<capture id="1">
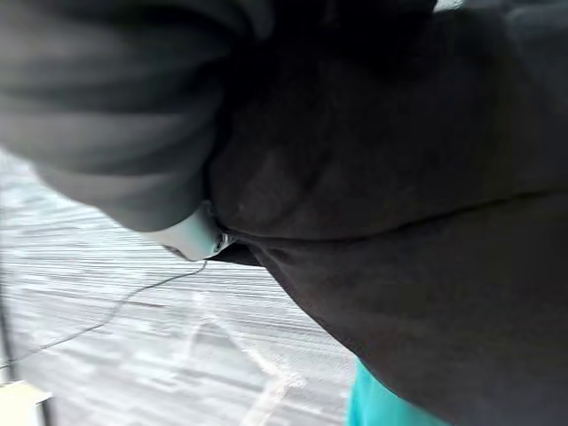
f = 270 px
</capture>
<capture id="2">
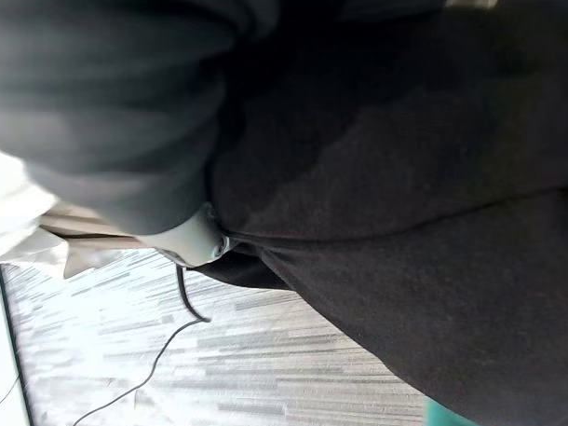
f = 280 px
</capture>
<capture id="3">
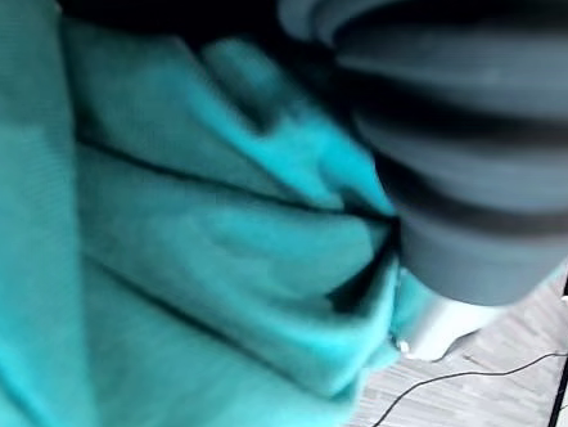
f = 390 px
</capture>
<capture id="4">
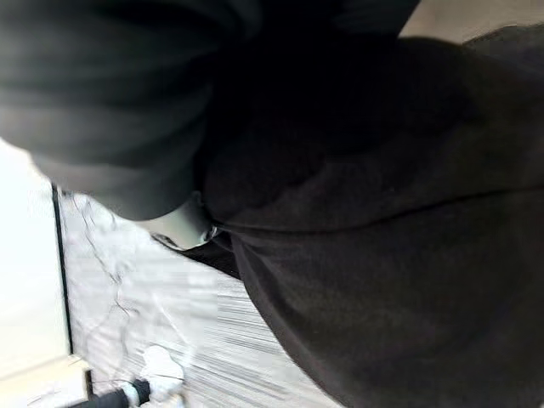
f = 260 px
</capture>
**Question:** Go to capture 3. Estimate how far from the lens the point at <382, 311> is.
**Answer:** Around 0.087 m.

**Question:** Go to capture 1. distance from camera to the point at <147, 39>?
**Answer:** The depth is 0.066 m.

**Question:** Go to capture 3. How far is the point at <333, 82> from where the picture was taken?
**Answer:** Roughly 0.077 m.

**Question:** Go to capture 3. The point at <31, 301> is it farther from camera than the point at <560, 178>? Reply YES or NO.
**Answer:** YES.

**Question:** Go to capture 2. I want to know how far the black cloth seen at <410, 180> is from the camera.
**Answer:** 0.091 m.

